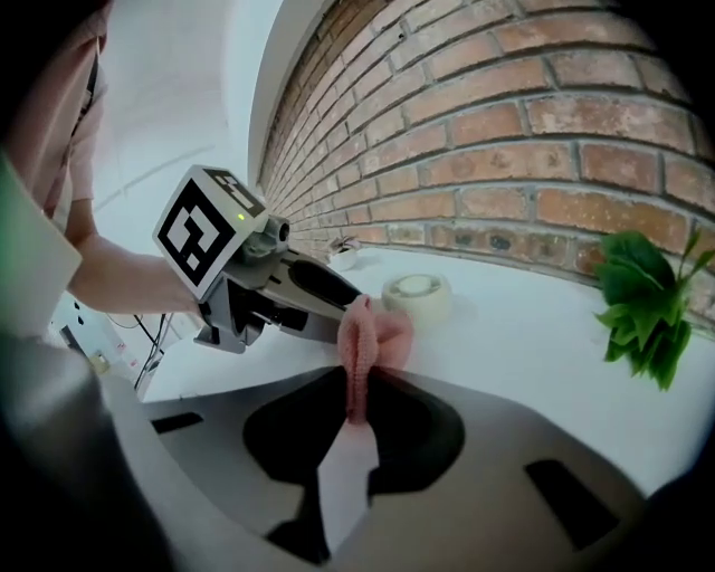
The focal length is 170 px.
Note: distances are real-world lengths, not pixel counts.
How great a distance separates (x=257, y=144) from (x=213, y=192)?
1.153 metres

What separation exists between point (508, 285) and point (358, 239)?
16.78 inches

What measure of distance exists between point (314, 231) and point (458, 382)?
0.837 metres

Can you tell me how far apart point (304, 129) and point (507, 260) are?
72.7 cm

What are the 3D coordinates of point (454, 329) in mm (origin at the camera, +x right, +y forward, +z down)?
(97, 154, 47)

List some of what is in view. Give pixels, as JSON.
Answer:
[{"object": "cloth", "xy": [375, 329]}]

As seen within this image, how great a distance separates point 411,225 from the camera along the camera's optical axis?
0.341m

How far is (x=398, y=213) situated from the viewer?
1.164 feet

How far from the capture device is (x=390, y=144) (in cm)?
28.0

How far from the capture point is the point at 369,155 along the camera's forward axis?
335 mm

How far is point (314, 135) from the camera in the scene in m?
0.451

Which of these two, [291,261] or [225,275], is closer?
[225,275]

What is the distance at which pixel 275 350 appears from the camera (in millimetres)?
192

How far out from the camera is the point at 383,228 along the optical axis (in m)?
0.413

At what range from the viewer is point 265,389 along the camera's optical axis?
6.2 centimetres

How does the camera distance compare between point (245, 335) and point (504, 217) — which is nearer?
point (245, 335)

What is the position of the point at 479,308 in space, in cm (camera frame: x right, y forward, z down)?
(13.7, 16.5, 3.0)

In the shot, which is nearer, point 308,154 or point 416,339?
point 416,339
